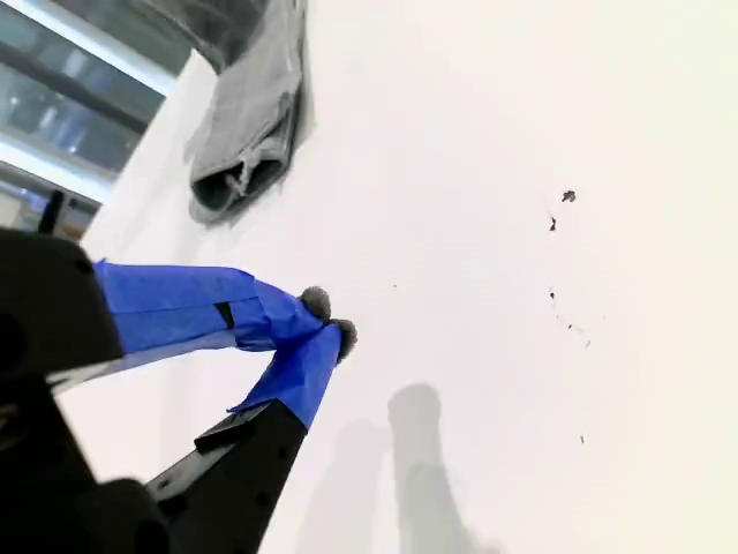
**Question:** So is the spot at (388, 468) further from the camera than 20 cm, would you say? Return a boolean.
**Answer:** false

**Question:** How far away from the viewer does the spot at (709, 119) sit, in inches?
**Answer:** approx. 5.1 in

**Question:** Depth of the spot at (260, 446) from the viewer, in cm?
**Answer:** approx. 9.2 cm

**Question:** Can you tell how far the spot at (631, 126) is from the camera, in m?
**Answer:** approx. 0.148 m

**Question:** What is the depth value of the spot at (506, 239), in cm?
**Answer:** approx. 16.8 cm

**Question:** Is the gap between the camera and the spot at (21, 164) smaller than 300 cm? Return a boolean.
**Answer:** true

